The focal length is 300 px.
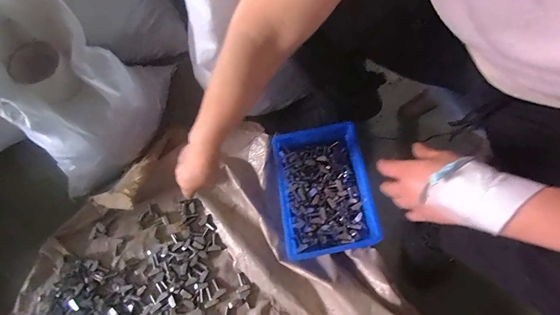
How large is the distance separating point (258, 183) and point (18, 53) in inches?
18.85

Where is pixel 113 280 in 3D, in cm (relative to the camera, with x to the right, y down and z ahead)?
(-33.8, 25.0, 60.9)

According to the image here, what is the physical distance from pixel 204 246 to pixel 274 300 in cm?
17.7

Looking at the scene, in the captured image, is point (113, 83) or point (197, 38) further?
point (113, 83)

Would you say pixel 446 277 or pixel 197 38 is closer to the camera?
pixel 197 38

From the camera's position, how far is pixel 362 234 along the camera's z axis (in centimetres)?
58.3

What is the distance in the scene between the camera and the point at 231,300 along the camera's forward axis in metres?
0.59

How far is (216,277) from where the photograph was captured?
60.4 centimetres

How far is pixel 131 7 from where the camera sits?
25.50 inches

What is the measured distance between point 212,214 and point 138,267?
0.604ft

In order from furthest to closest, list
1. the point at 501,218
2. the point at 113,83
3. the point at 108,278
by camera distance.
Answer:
the point at 108,278
the point at 113,83
the point at 501,218

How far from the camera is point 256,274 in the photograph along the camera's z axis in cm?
58.6

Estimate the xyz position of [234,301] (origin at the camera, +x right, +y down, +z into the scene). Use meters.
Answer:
(-0.089, 0.281, 0.589)

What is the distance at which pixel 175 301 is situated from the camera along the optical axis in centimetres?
58.6

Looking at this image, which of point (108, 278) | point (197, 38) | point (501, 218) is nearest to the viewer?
point (501, 218)

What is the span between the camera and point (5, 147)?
69.1 centimetres

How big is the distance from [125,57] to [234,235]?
18.96 inches

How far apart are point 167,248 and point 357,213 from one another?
40.0 centimetres

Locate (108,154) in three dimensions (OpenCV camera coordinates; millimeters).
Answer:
(-333, -5, 583)

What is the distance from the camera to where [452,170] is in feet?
0.96

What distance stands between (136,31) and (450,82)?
2.128 feet

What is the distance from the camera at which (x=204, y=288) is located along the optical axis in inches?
23.42

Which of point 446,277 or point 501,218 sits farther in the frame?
point 446,277
